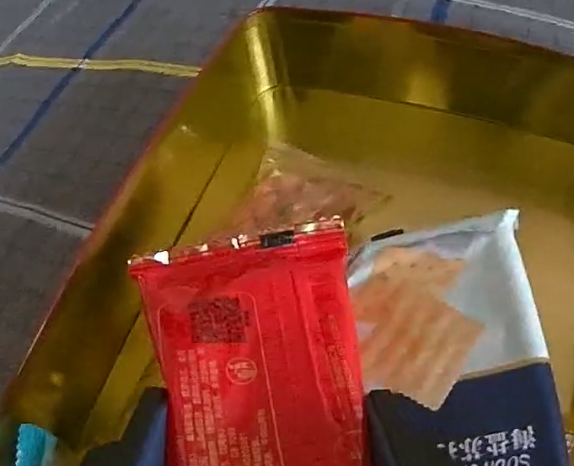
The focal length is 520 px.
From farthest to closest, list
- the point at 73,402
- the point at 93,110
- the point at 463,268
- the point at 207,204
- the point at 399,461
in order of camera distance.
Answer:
the point at 93,110, the point at 207,204, the point at 73,402, the point at 463,268, the point at 399,461

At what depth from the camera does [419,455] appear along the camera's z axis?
88mm

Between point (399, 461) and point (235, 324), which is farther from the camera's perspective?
point (235, 324)

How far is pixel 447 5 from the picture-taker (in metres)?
0.283

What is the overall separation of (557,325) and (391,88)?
126mm

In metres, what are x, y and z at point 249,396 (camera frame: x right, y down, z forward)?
(-0.008, 0.037, 0.112)

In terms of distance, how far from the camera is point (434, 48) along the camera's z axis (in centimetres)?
20.1

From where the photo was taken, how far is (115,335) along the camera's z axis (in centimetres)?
18.0

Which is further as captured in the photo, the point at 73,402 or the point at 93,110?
the point at 93,110

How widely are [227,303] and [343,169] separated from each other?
11.1 centimetres

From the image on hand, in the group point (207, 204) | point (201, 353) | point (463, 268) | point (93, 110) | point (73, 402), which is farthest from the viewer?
point (93, 110)

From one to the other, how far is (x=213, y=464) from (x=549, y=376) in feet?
0.284

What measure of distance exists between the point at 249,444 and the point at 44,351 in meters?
0.075

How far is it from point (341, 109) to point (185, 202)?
0.087 m

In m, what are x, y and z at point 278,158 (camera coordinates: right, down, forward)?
(-0.004, -0.033, 0.229)

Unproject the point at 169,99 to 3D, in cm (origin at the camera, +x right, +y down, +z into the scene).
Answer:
(-6.2, -7.1, 26.5)

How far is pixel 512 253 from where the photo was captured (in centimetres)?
13.9

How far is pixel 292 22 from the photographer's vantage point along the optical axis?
0.215 m

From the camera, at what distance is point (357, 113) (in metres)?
0.235

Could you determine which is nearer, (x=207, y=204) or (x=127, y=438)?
(x=127, y=438)

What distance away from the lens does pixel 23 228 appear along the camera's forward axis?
0.231m

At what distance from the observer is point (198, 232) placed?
0.212 meters

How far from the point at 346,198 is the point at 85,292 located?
0.096 meters
